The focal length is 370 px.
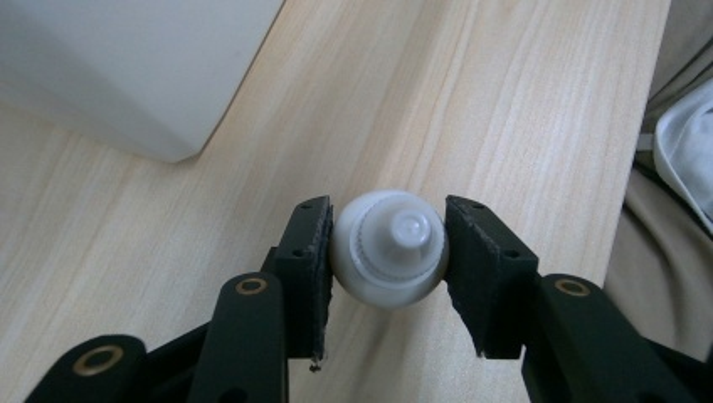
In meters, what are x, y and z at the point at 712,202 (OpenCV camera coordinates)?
(0.211, 0.000, 0.215)

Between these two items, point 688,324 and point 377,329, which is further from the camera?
point 688,324

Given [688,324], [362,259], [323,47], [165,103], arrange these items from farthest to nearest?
[688,324]
[323,47]
[165,103]
[362,259]

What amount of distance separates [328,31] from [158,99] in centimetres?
8.4

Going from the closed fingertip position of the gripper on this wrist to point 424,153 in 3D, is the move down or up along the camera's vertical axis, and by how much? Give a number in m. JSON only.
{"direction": "up", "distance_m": 0.027}

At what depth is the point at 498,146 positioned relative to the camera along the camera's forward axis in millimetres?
150

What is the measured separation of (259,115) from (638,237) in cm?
23.9

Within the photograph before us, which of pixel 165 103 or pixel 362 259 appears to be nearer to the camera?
pixel 362 259

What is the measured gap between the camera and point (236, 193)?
144mm

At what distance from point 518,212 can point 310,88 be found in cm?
9.9

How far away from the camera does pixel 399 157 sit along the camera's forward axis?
0.15 meters

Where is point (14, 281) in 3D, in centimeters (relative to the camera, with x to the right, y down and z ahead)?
(-13.0, 3.0, 13.7)

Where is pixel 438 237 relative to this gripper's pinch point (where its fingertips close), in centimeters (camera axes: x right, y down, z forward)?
(1.0, 0.1, -2.7)

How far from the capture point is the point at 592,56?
16.3cm

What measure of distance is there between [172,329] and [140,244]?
0.04 meters

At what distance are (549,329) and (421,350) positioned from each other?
0.08 m

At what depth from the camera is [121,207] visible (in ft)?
0.47

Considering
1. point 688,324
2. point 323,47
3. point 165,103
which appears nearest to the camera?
point 165,103

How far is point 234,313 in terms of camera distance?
6.1cm

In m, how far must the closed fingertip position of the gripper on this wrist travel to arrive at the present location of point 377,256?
0.03

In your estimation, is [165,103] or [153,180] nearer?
[165,103]

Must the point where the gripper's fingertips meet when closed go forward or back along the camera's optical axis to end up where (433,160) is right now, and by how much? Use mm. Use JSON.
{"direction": "forward", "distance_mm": 35}

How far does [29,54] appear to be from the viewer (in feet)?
0.23

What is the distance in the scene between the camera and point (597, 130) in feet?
0.51

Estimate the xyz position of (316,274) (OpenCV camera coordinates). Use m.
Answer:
(-0.008, 0.015, 0.077)

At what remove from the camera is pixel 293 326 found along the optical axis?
0.248ft

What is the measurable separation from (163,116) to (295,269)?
7.2 cm
